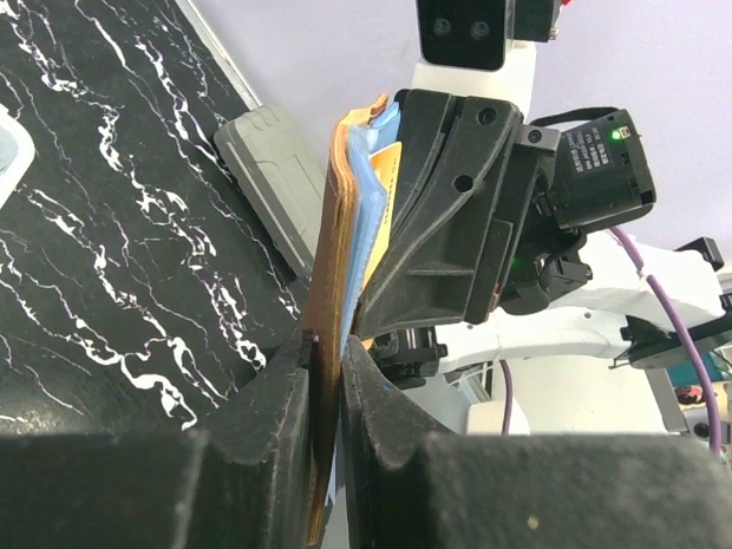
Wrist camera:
The range from the camera to the point at (23, 66) is 0.396 metres.
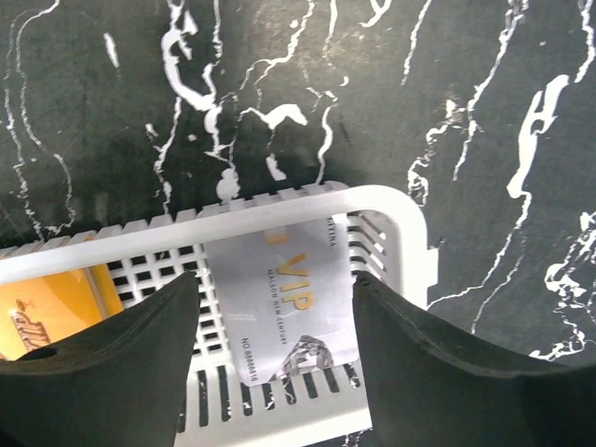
The range from the camera to the point at (130, 400) is 0.085 metres.
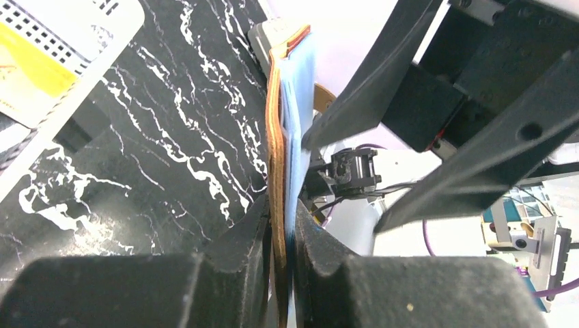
The range from the camera to the point at (13, 265) is 0.224 metres.
